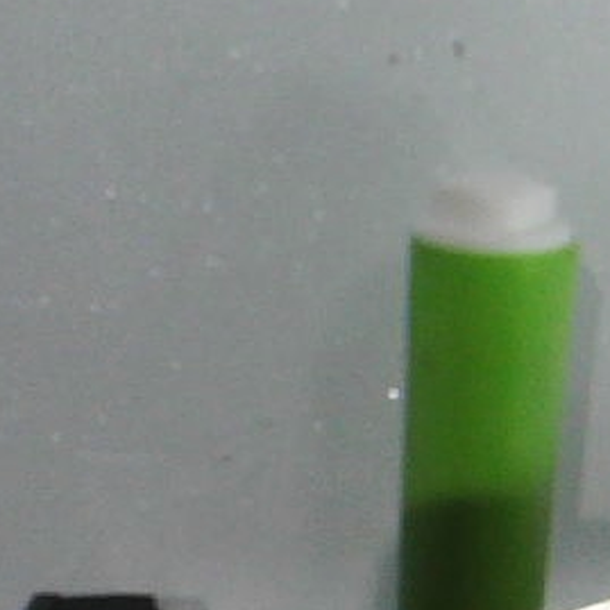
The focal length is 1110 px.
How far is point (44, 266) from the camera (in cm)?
11.2
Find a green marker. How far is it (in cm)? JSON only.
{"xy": [495, 261], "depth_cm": 9.8}
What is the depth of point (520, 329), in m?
0.099
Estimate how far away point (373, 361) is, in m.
0.115
